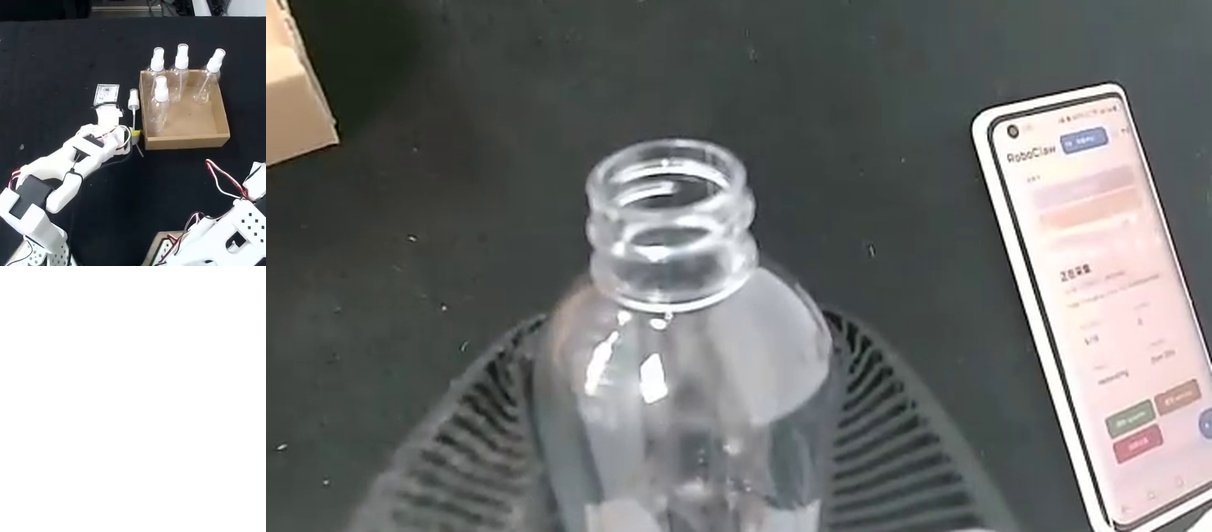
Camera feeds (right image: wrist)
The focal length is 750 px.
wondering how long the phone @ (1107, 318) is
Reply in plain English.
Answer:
Somewhere around 160 mm.
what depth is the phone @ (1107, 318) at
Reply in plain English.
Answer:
I'd estimate 276 mm.
